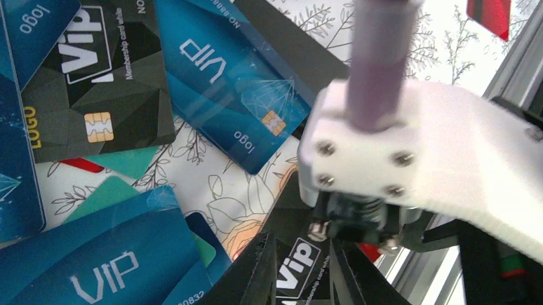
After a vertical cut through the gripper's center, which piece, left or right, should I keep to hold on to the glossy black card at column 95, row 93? left
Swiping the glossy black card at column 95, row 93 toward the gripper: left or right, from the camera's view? right
